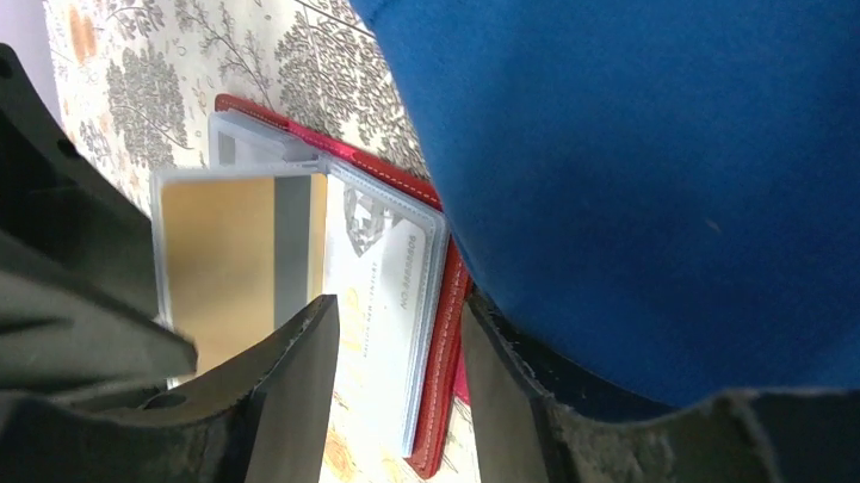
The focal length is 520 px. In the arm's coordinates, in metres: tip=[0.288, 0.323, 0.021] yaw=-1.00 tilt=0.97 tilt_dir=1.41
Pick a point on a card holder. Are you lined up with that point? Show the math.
Card holder: at (325, 233)
Spot straight below the gripper: (427, 295)
Offset right in the image ≈ -0.053 m
Offset up in the image ≈ 0.009 m
Image right, in the arm's axes = (cos(yaw), sin(yaw)) = (cos(-1.00), sin(-1.00)) = (0.540, -0.841)
Image up, in the arm's axes = (-sin(yaw), cos(yaw)) = (0.841, 0.540)
Move = offset right × image right + offset up × image up = -0.053 × (0.540, -0.841) + 0.009 × (0.841, 0.540) = (-0.021, 0.049) m
New position = tip + move = (0.288, 0.323) + (-0.021, 0.049) = (0.267, 0.372) m
Length of the move = √((-0.021)² + 0.049²) = 0.053 m
Lined up (within 0.02 m)? 0.053 ≥ 0.02, so no
